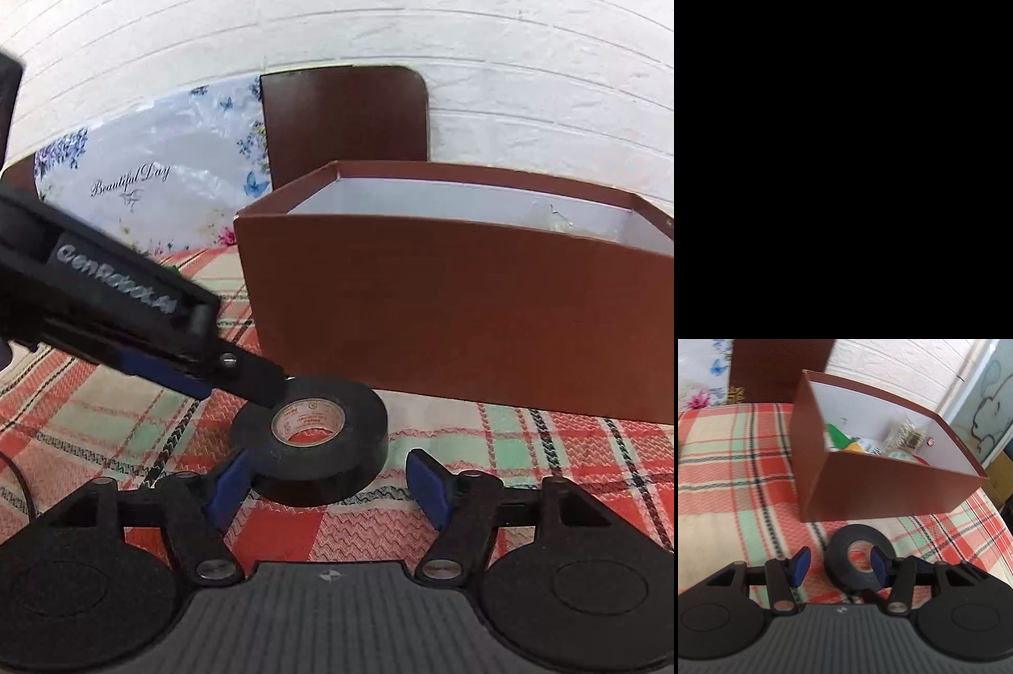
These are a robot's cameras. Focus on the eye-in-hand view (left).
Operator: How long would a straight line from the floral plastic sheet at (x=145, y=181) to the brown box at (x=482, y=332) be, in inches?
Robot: 21.2
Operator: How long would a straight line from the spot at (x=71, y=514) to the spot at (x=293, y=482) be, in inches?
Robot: 3.7
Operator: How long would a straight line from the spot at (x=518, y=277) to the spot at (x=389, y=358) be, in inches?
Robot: 3.3
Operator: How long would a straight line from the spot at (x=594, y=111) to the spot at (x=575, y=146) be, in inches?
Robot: 2.6
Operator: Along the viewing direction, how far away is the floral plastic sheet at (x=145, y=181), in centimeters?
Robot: 50.2
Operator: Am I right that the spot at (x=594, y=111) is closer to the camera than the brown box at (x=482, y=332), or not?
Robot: no
